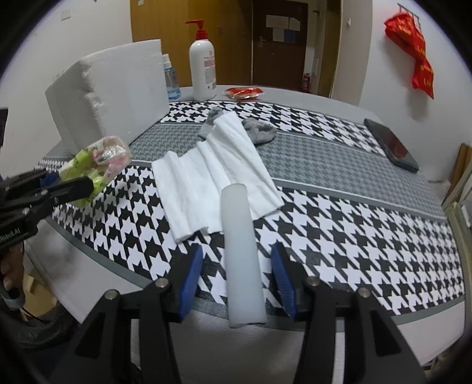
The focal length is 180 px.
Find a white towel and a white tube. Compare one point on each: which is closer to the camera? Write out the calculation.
White towel: pixel (191, 182), depth ≈ 17.3 cm
White tube: pixel (246, 307), depth ≈ 9.3 cm
Depths: 9.3 < 17.3
Answer: white tube
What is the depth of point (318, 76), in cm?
211.6
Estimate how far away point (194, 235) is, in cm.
13.9
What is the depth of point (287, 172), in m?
0.19
